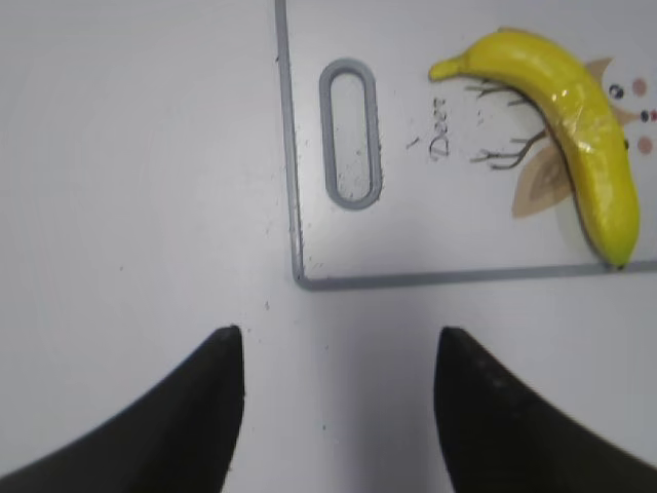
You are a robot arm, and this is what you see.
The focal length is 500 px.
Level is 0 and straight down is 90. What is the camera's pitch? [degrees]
87°
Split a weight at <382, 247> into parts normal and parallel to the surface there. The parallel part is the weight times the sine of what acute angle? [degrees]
1°
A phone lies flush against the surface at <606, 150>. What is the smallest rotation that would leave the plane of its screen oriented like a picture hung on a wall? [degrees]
85°
